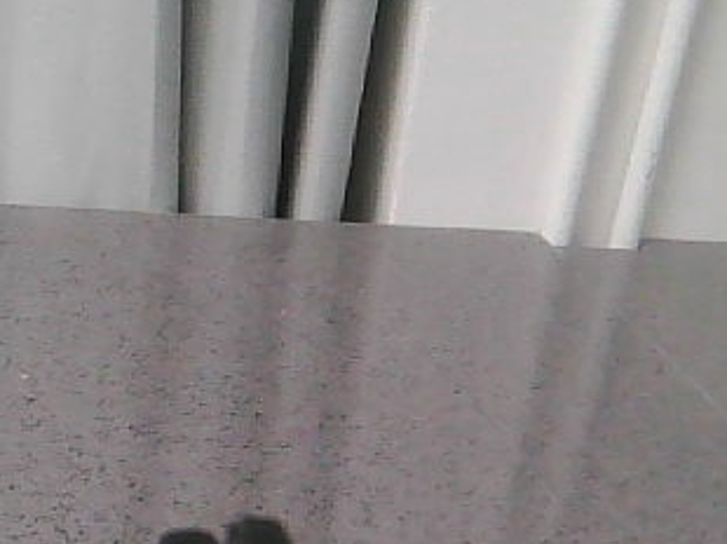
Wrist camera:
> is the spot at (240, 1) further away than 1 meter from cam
no
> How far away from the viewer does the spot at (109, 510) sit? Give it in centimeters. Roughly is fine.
approximately 44 centimeters
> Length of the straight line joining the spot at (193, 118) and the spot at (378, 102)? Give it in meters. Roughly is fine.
approximately 0.13 meters
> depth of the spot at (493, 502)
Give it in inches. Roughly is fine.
approximately 19 inches
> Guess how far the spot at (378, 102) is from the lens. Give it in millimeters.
approximately 798 millimeters
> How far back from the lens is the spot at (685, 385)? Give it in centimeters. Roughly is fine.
approximately 63 centimeters
